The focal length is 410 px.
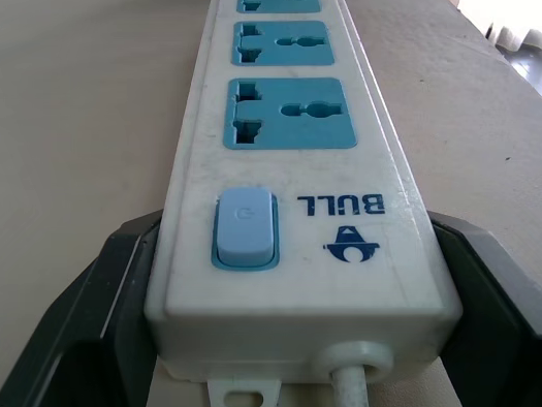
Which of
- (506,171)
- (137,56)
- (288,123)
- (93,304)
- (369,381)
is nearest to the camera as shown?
(93,304)

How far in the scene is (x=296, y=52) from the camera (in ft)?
0.441

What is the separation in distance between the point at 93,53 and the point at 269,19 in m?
0.095

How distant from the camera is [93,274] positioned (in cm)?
6.9

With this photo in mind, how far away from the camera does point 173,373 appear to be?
0.286ft

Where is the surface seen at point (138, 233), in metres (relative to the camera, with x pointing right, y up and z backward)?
(-0.026, -0.006, -0.080)

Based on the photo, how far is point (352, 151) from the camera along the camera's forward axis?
99 mm

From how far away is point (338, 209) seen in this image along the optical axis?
0.086 meters

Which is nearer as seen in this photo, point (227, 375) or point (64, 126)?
point (227, 375)

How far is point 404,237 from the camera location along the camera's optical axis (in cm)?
8.1

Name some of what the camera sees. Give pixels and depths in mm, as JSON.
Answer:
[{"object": "power strip", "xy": [290, 180], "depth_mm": 92}]

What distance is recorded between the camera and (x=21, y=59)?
0.185m

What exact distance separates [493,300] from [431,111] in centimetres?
12.5

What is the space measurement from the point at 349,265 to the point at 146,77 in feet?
0.463

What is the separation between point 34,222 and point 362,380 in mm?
102

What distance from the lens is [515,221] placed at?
133 mm

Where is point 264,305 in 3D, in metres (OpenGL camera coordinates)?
(-0.001, -0.018, -0.071)

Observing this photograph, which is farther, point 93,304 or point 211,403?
point 211,403
